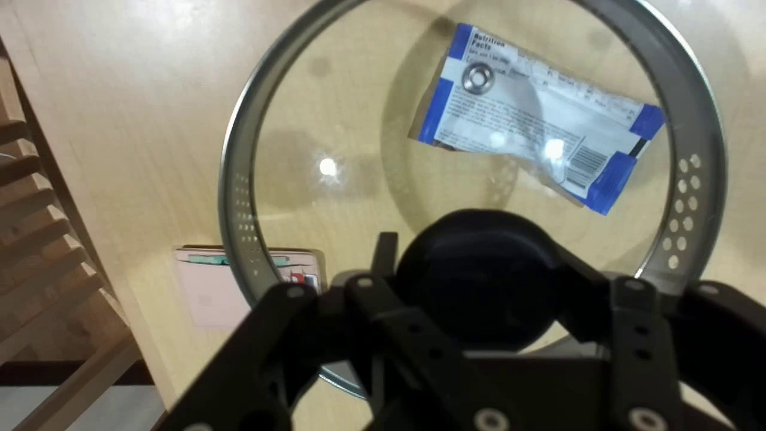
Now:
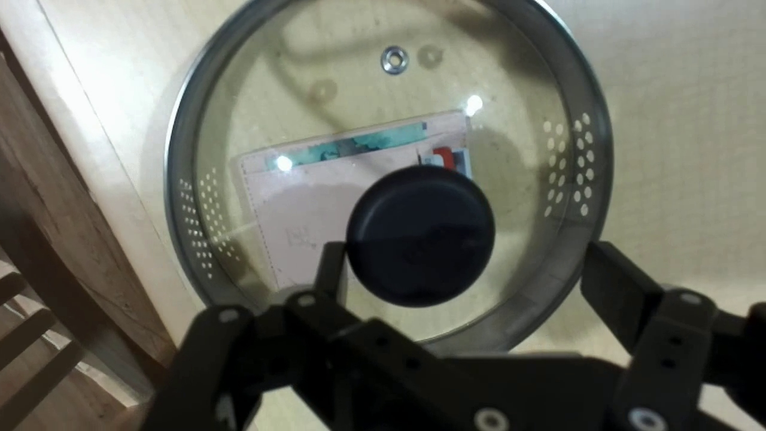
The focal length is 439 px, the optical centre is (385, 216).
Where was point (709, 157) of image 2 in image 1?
hidden
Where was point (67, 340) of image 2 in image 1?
[93, 271]
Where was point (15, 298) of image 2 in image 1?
[63, 234]
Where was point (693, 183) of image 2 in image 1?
hidden
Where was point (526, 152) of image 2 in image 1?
hidden
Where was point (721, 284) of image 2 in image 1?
hidden
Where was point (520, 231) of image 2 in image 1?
hidden
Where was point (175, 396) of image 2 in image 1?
on the gripper
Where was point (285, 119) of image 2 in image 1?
[208, 234]
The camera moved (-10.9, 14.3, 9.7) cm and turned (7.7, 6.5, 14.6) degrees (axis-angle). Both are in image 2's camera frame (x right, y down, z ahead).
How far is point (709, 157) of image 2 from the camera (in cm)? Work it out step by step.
Match in image 1: hidden, so can't triangulate
Depth ≈ 24.7 cm
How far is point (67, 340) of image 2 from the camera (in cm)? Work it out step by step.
Match in image 1: (93, 271)
Lens distortion: small
With the camera's turn undone = (93, 271) rotated by (-7.7, -6.5, -14.6) degrees = (37, 429)
Shift in y = 429 - 340 = 89 px
Pixels from centre = 429 - 216 = 213 px
Depth = (focal length · move down - pixels from centre · move ahead) / shift = (439 · 14.3 - 213 · 9.7) / 89 = (6277.7 - 2066.1) / 89 = 4211.6 / 89 = 47.3 cm
